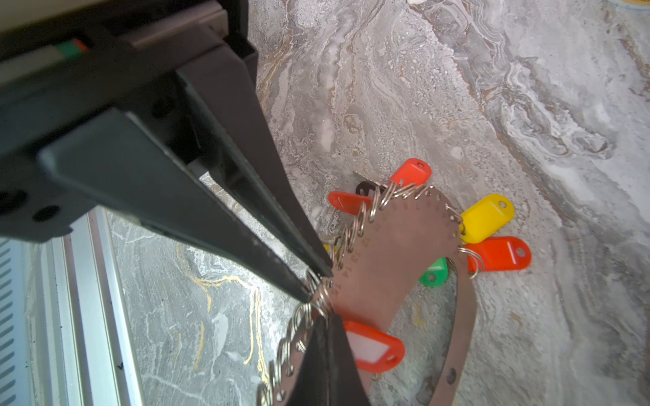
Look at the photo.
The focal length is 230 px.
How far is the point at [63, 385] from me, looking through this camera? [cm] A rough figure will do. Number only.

19

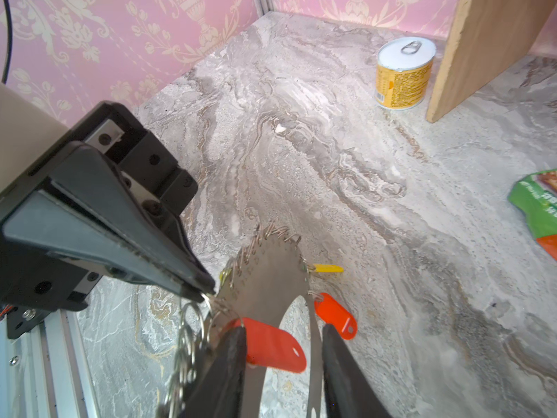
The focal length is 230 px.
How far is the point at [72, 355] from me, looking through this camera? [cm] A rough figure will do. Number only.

29

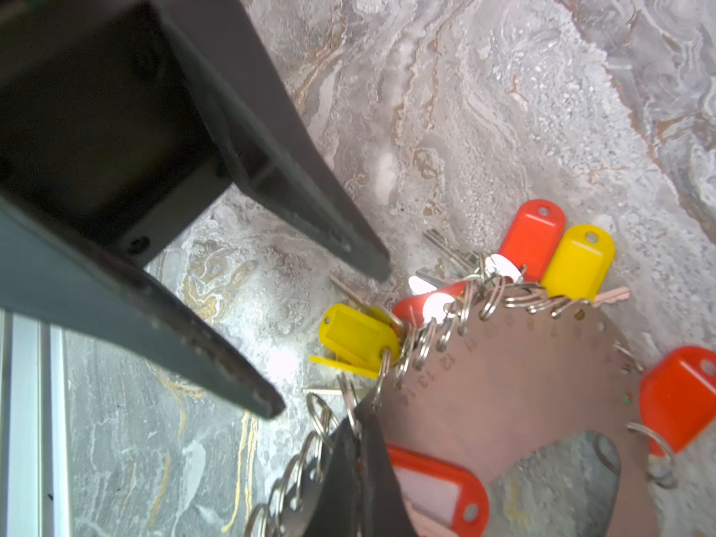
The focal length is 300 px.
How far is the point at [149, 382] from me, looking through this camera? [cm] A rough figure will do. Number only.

18

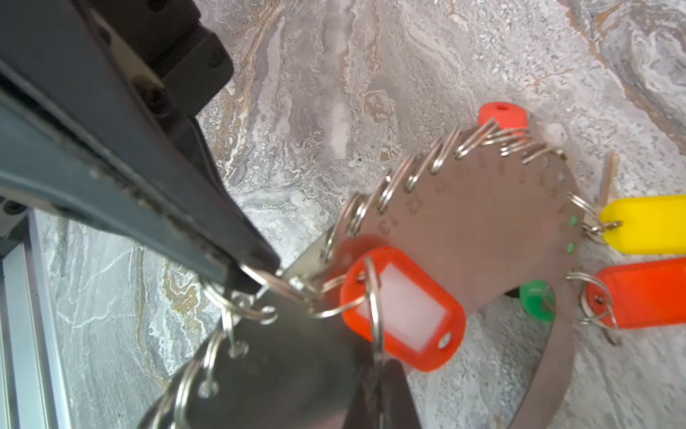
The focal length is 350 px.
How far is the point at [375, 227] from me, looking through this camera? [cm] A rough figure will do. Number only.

10

